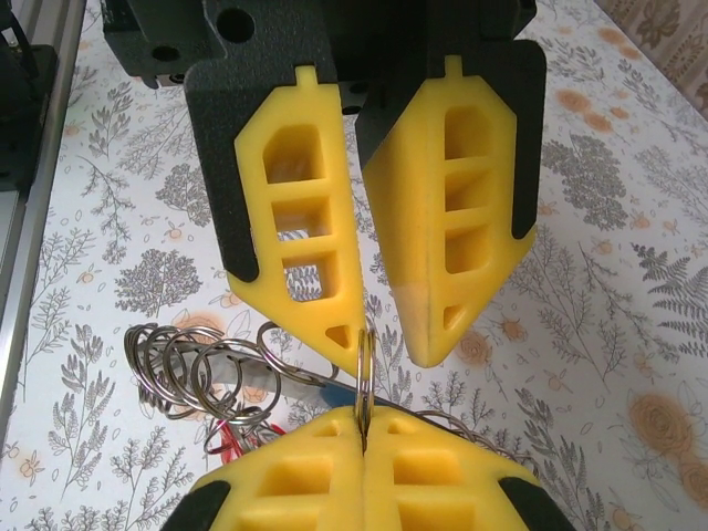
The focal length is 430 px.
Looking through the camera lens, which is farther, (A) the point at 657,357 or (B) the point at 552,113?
(B) the point at 552,113

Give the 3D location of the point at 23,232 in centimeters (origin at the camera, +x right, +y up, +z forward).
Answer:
(-26.8, 2.6, 34.4)

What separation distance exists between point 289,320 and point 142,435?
24.3cm

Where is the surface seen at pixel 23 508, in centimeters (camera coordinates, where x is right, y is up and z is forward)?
(-19.2, -14.0, 24.6)

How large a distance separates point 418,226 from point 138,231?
1.062 ft

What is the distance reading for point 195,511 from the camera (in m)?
0.057

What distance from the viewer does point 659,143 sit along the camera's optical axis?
0.479 m

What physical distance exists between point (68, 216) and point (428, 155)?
370 mm

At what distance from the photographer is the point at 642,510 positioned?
0.906 ft

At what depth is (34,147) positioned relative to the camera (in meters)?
0.383

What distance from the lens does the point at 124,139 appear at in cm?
40.5

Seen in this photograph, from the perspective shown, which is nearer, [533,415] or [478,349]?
[533,415]

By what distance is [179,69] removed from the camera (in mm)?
101

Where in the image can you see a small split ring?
(362, 371)

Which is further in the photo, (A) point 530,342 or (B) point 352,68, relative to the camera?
(A) point 530,342

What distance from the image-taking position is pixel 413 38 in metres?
0.085

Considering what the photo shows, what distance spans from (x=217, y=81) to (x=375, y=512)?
0.071 metres

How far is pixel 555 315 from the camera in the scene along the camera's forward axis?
34.7 centimetres
